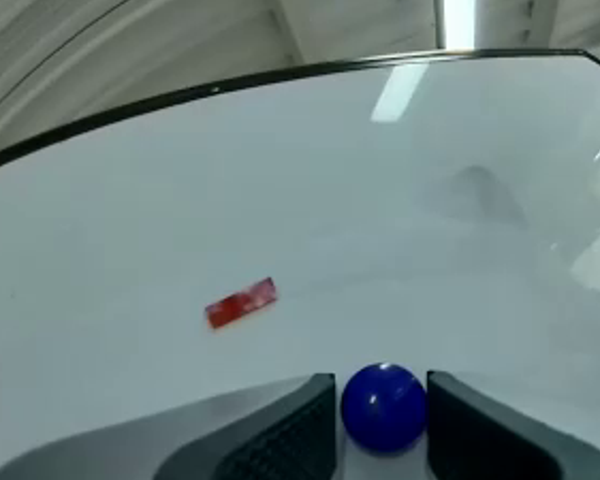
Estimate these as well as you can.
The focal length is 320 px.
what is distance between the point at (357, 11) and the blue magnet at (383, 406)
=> approximately 1.71 meters
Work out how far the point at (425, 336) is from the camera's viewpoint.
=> approximately 0.12 meters
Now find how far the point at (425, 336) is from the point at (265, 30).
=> approximately 1.58 meters
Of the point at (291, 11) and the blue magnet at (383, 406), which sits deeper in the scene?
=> the point at (291, 11)
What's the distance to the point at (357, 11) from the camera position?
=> approximately 1.33 meters
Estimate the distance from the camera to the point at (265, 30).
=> approximately 1.33 meters
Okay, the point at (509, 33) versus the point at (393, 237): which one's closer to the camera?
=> the point at (393, 237)
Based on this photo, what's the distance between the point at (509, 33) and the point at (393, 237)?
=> approximately 2.41 meters
